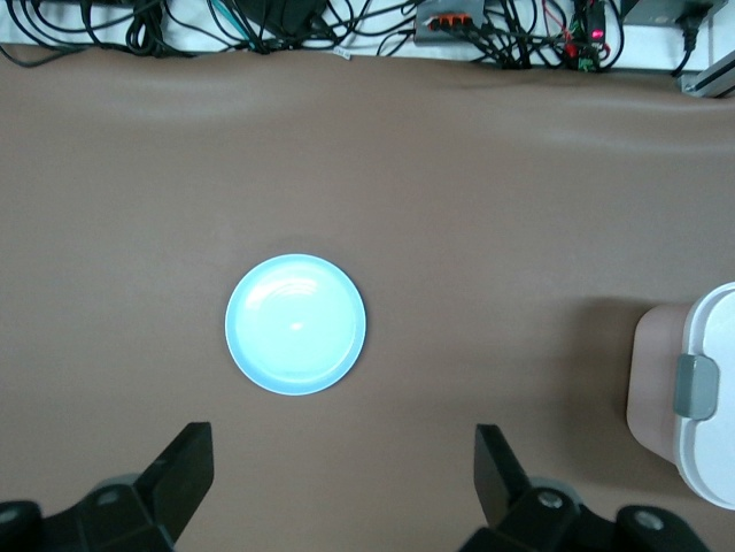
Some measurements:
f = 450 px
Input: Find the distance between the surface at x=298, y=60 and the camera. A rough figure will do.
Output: 63 cm.
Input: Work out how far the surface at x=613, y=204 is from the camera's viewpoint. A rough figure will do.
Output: 63 cm.
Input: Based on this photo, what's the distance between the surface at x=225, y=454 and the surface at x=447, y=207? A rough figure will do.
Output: 45 cm.
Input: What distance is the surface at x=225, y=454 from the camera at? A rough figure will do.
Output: 59 cm.
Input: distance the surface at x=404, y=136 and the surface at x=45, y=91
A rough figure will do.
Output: 51 cm.
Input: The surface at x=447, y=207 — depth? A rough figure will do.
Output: 62 cm.
